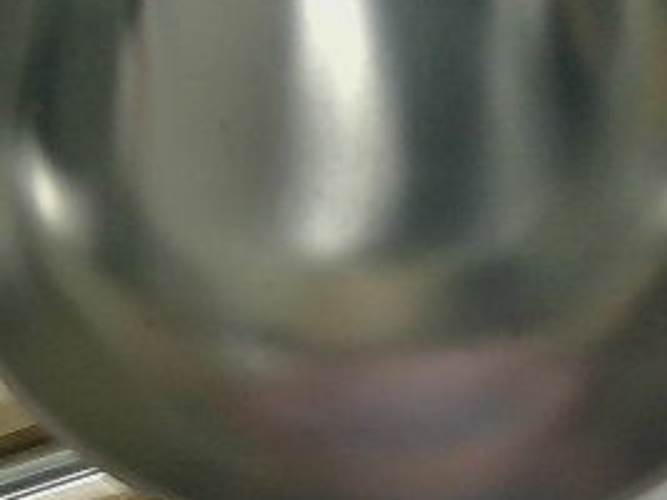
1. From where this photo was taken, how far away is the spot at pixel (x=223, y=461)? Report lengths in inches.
Depth: 3.8 in.
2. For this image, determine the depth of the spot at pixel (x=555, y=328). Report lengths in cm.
Maybe 10.5 cm.
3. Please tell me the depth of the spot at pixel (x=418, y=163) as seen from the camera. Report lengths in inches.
Estimated at 4.2 in.
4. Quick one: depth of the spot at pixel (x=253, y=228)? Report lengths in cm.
The camera is 10.3 cm from the spot at pixel (x=253, y=228).
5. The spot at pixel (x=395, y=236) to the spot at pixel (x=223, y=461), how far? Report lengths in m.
It's about 0.026 m.
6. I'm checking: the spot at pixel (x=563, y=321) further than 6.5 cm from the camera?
yes
